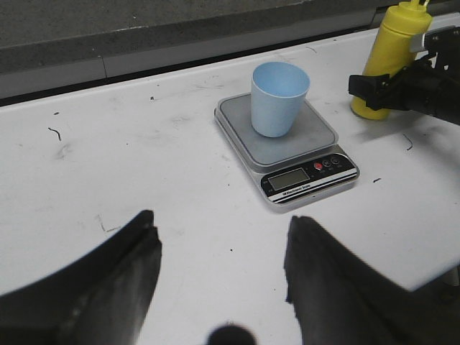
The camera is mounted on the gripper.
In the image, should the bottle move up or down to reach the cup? down
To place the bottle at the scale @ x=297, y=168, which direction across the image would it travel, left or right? left
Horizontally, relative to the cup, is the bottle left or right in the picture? right
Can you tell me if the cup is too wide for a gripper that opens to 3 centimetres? yes
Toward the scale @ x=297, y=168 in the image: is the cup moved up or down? down
